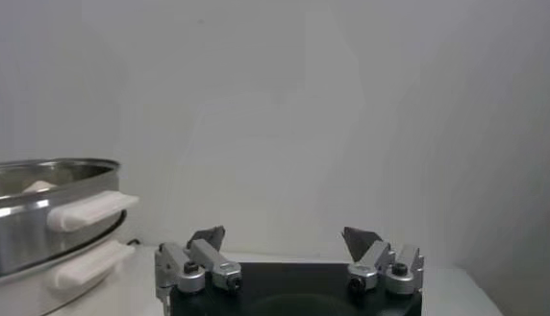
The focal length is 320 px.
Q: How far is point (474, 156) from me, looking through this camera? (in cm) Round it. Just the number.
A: 55
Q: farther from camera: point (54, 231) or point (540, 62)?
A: point (540, 62)
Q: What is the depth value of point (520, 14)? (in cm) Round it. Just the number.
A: 50
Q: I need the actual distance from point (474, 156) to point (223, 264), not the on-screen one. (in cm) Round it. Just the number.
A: 54
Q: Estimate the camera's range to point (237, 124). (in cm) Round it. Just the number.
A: 62
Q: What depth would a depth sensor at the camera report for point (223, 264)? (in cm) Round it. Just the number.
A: 15
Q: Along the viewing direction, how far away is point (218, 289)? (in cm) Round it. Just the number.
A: 14
